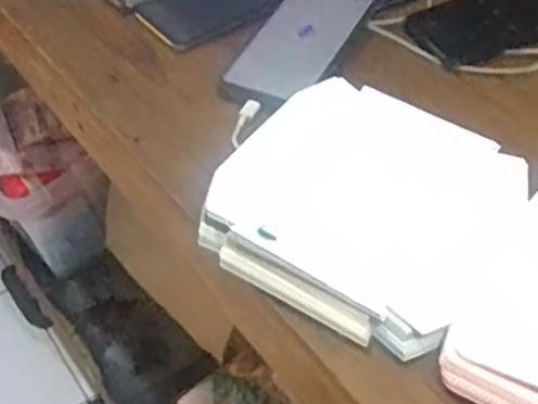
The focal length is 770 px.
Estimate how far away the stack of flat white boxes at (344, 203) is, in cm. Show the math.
Opposite edges: (215, 171), (454, 309)
Real size ≈ 18.6 cm
Size in pixels = √((454 - 215)² + (309 - 171)²) = 276 px
Distance from the camera = focal length × real size / size in pixels = 770 × 18.6 / 276 = 51.9 cm
